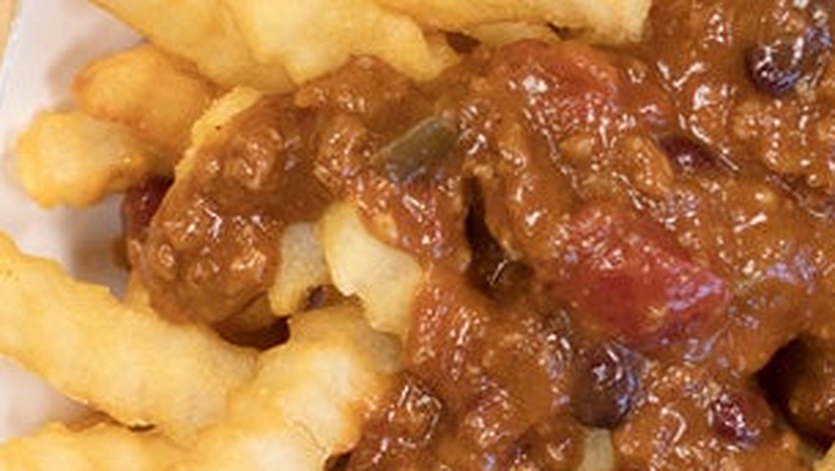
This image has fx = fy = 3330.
the diced tomato piece at (636, 277)_width (centimetres) = 1.5
depth to the diced tomato piece at (636, 277) (centimetres) = 41.2
the diced tomato piece at (636, 277) max extent (centimetres) = 2.1
